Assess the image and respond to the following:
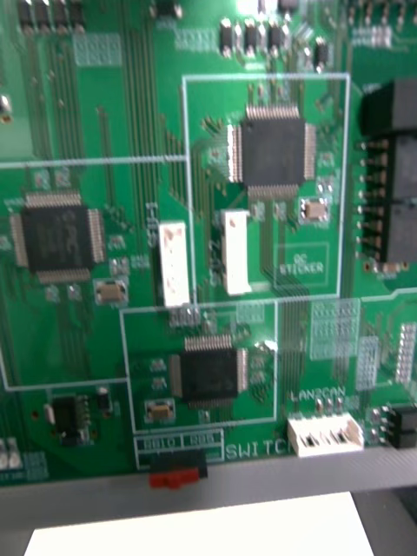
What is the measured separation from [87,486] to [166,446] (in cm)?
1.7

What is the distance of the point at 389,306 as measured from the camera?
6.1 cm

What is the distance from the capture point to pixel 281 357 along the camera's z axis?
6.1cm

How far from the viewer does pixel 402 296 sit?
60 mm

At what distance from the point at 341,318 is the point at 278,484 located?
36 millimetres

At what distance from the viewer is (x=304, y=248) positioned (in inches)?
2.23

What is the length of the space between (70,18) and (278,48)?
29mm

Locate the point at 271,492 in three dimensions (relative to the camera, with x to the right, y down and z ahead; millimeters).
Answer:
(14, 43, 68)

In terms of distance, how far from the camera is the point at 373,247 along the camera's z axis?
0.184ft

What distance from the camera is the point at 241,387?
0.201 ft

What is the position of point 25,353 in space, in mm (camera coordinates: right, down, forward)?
(-30, 12, 56)

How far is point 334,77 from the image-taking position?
0.051 m

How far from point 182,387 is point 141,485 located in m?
0.022

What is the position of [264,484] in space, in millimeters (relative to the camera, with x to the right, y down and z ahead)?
(12, 41, 68)

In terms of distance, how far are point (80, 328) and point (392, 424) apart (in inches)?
2.43

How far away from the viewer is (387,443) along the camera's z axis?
0.223ft

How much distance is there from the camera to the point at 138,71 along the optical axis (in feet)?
0.158

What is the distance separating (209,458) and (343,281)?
0.041 metres
